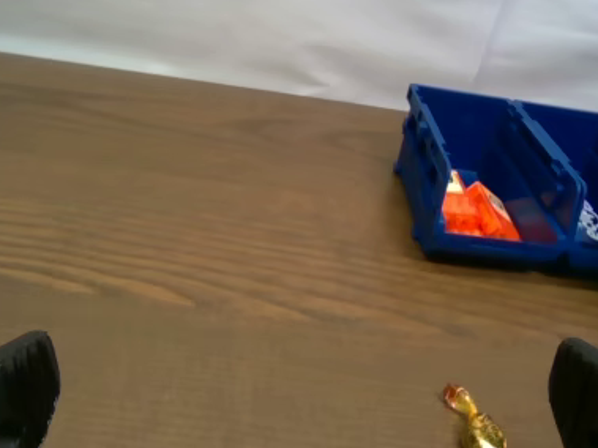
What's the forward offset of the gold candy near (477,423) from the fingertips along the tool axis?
Along the gripper's pointing direction, the gold candy near (477,423) lies ahead of the fingertips by 11.5 centimetres.
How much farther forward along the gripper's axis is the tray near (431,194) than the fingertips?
To be level with the tray near (431,194), the gripper must still advance 26.9 centimetres.
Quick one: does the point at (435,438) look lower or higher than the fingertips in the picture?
In the picture, the point at (435,438) appears lower than the fingertips.
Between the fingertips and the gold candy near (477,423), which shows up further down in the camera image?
In the camera image, the gold candy near (477,423) appears further down.
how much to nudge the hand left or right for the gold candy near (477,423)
Seen from the wrist camera, the gold candy near (477,423) is offset from the fingertips by 8.8 centimetres right.
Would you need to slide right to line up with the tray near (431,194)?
yes
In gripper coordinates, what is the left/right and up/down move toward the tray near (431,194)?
The alignment correction needed for the tray near (431,194) in the tool frame is 8.5 centimetres right and 10.5 centimetres down.
